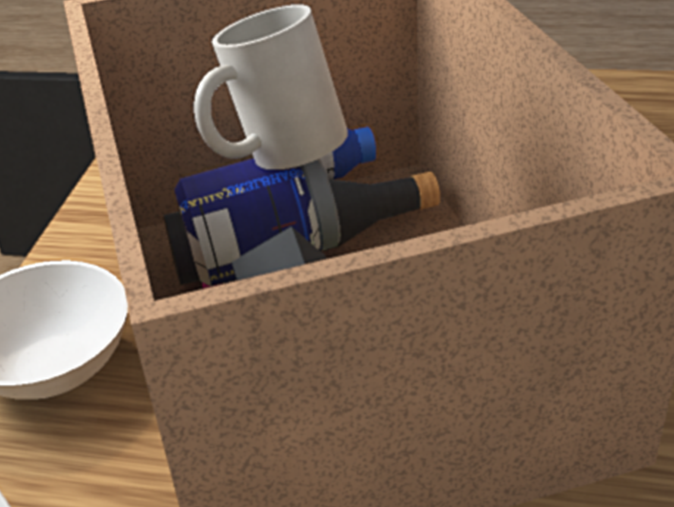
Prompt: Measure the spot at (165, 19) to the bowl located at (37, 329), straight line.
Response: 10.6 inches

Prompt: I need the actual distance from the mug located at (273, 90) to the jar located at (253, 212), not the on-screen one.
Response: 3.3 inches

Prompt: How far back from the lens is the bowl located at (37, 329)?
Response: 29.7 inches

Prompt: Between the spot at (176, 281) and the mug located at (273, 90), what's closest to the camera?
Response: The mug located at (273, 90)

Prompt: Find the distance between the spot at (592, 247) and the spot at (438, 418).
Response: 5.0 inches

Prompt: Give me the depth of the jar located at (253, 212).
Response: 24.8 inches

